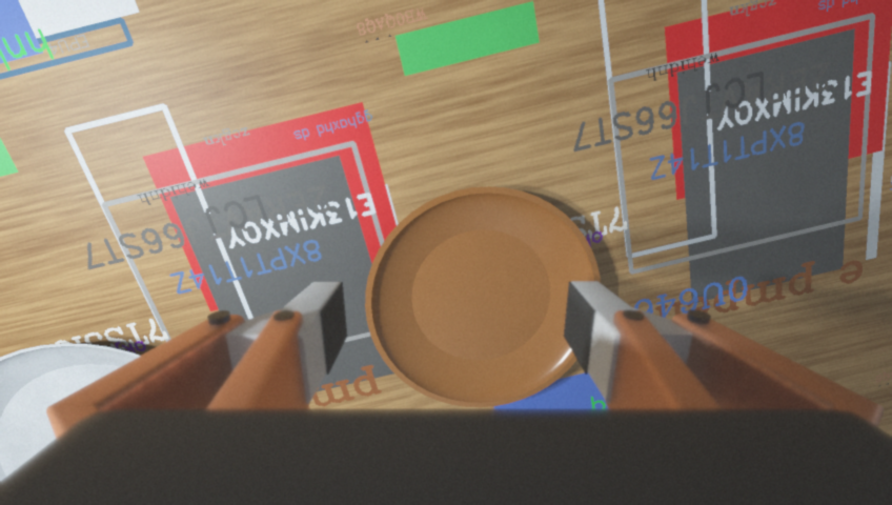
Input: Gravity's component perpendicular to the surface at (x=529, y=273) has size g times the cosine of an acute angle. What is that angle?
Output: 0°
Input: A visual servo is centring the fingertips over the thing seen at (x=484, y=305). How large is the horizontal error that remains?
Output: 5.5 cm
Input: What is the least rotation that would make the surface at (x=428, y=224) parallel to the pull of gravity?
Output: 64°
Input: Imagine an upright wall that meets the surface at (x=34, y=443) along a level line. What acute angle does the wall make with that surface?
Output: 90°
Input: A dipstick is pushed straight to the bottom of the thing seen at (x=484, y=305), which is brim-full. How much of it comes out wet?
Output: 1.3 cm
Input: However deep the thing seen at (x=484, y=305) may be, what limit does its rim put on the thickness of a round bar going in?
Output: 14.3 cm
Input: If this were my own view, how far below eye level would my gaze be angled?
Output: 75°
